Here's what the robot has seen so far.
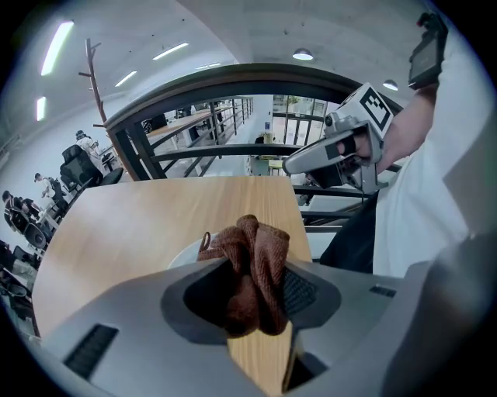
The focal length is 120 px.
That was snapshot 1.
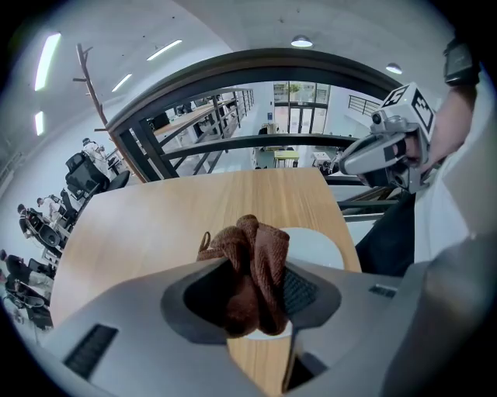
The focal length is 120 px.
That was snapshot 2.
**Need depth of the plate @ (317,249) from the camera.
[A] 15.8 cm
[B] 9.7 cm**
A

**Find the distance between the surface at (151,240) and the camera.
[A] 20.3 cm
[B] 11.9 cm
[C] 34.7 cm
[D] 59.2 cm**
A

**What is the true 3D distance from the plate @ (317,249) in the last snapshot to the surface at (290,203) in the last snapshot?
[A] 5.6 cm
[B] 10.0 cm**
B

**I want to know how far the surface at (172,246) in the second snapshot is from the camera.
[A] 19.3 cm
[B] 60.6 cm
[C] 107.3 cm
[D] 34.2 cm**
A

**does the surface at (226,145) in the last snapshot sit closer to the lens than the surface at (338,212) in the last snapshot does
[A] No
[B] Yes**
A

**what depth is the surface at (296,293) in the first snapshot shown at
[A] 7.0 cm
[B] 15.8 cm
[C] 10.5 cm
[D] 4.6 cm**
A

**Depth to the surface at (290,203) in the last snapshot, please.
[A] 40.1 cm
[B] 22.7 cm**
B

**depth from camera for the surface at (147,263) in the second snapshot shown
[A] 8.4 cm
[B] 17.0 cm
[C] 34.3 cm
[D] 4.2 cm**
B

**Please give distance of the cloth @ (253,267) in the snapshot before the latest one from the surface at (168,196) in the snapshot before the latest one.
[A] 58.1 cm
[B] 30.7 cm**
B

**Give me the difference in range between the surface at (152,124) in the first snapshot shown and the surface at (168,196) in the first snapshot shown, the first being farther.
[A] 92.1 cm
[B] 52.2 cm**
A

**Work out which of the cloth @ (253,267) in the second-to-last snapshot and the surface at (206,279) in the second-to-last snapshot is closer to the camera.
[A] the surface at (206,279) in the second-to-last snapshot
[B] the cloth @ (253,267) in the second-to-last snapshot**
A

